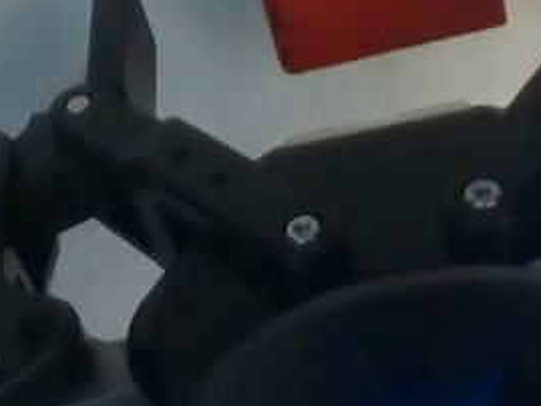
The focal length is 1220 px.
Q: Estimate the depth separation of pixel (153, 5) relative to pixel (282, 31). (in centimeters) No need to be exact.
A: Relative to the camera, pixel (153, 5) is deeper than pixel (282, 31) by 5 centimetres.
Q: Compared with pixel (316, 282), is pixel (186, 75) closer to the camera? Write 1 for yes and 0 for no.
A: 0
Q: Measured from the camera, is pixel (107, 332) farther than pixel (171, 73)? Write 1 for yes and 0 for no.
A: 1
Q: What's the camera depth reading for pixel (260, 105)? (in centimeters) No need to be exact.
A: The distance between the lens and pixel (260, 105) is 32 centimetres.
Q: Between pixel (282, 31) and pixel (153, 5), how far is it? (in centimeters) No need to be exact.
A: A string stretched from pixel (153, 5) to pixel (282, 31) would measure 6 centimetres.
